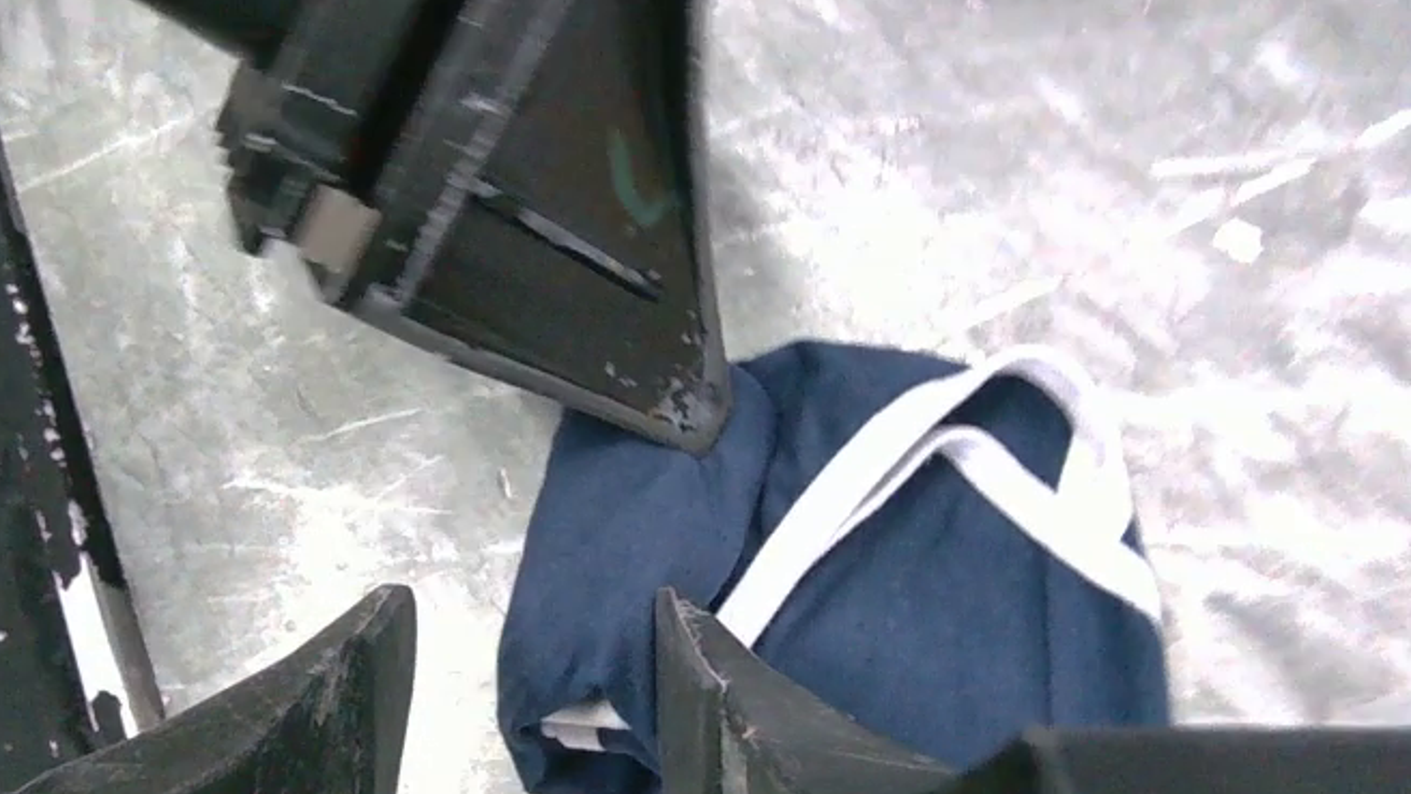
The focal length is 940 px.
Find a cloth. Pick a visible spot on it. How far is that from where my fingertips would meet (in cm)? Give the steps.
Where the fingertips would meet: at (535, 612), depth ≈ 14.9 cm
Cloth: at (932, 579), depth ≈ 18.6 cm
Ahead = object depth - fingertip depth = 18.6 - 14.9 = 3.7 cm
Right of the fingertips ≈ 7.8 cm
Down from the fingertips ≈ -0.2 cm
Straight-line distance = sqrt(ahead^2 + right^2 + down^2) = sqrt(3.7^2 + 7.8^2 + (-0.2)^2) = 8.6 cm
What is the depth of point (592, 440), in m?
0.183
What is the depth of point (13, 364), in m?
0.235
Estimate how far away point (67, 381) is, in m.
0.233
